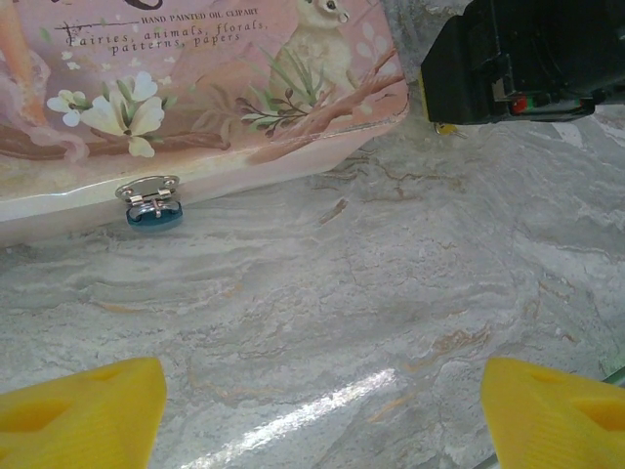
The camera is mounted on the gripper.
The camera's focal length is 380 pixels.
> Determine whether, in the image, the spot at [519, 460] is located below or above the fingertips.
Below
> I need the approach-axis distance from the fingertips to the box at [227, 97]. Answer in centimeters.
8.9 centimeters
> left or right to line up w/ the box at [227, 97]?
Left
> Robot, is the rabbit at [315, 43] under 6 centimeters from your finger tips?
No
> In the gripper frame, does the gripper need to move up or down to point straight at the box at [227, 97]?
Up
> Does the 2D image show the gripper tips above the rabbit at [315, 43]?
No
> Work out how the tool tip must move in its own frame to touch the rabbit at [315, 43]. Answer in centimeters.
0.3 centimeters to the left, 7.5 centimeters up, 11.6 centimeters forward
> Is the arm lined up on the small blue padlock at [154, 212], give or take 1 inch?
No
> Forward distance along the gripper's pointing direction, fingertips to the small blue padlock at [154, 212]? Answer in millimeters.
86 millimeters
